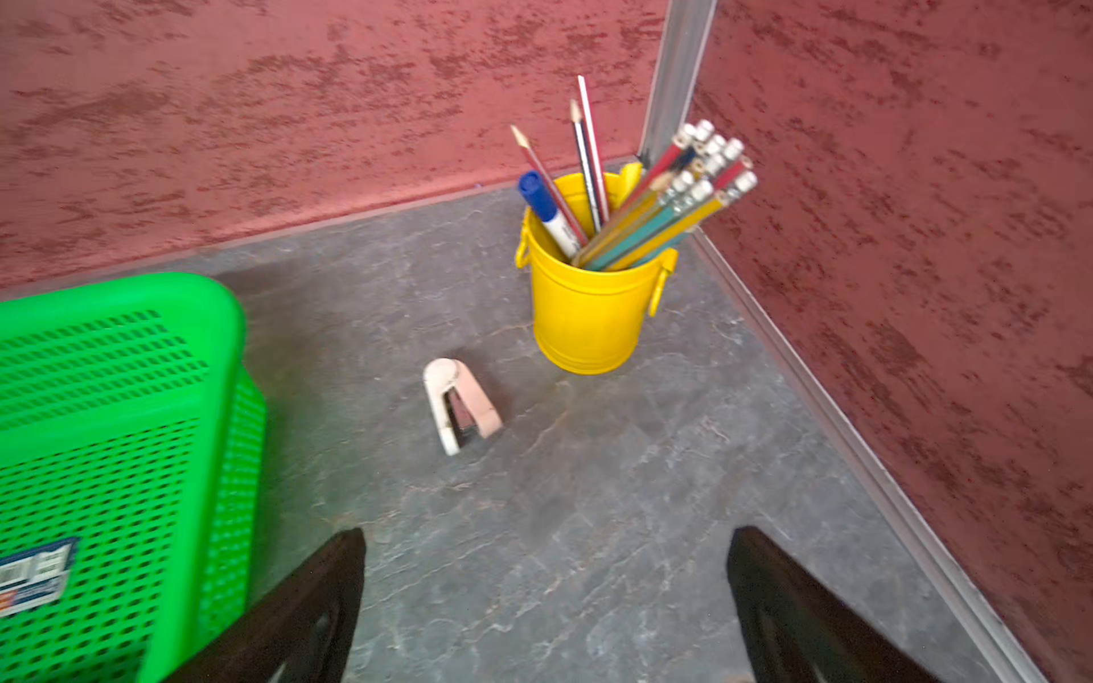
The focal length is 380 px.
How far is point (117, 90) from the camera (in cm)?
31.6
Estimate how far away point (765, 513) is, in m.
0.259
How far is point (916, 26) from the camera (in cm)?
22.9
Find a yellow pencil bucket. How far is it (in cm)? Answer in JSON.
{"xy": [590, 307], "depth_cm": 24.7}
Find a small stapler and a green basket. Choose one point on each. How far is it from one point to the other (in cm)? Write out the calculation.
Small stapler: pixel (461, 406), depth ≈ 28.2 cm
Green basket: pixel (134, 408), depth ≈ 29.7 cm
Offset across the image ≈ 25.7 cm
Depth offset = 29.7 - 28.2 = 1.5 cm
Straight-line distance = sqrt(offset across the image^2 + depth offset^2) = sqrt(25.7^2 + 1.5^2) = 25.7 cm
